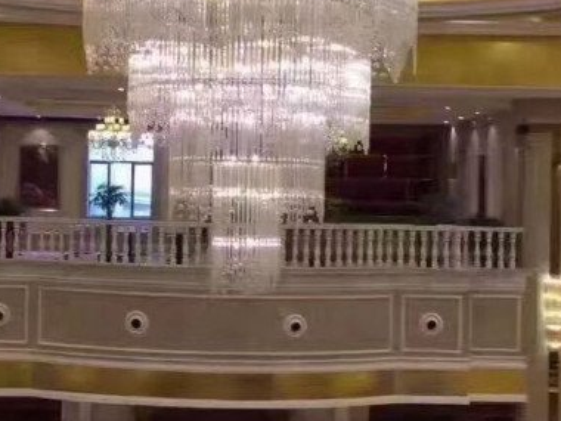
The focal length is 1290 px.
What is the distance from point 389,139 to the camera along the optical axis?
16.8 m

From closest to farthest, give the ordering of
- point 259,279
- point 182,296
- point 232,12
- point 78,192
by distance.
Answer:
point 232,12 < point 259,279 < point 182,296 < point 78,192

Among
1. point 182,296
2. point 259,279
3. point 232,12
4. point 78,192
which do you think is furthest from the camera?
point 78,192

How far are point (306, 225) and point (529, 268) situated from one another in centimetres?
213

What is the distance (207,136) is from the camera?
21.1ft

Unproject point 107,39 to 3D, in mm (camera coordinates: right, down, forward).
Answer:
(-840, -830, 6250)

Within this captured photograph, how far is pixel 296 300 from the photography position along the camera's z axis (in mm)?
11142

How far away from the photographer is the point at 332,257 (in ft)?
37.7

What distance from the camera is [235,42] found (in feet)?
19.1

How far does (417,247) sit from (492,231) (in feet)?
2.40

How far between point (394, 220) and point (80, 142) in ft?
15.8

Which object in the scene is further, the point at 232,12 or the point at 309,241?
the point at 309,241

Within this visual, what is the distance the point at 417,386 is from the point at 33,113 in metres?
6.21

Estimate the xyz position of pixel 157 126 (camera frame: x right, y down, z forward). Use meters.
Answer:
(-0.64, -0.44, 6.72)

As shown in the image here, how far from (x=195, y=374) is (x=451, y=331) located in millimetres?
2335

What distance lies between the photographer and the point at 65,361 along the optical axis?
11207 millimetres

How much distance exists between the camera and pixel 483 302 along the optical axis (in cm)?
1170

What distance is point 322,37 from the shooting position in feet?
19.6

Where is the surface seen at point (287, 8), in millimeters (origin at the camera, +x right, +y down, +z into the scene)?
(29, -880, 5644)

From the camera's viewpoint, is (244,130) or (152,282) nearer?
(244,130)

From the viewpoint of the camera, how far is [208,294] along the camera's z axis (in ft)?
36.1

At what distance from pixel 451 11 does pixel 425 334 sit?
10.2ft

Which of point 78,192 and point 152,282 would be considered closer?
point 152,282
